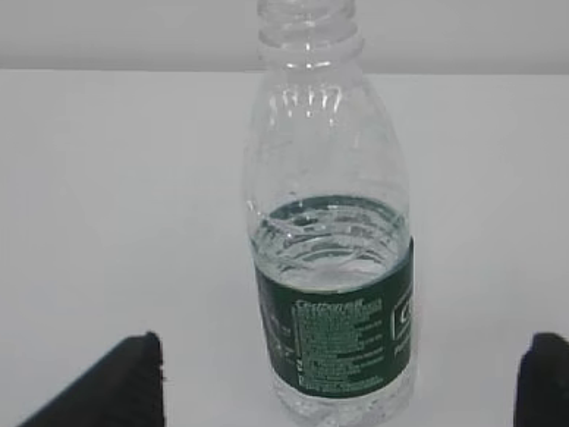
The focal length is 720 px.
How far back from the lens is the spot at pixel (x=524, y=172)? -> 42.6 centimetres.
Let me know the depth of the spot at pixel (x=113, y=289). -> 38.2 centimetres.
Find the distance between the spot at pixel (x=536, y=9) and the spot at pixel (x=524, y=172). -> 15.7 centimetres.
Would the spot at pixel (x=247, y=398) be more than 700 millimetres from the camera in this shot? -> No.
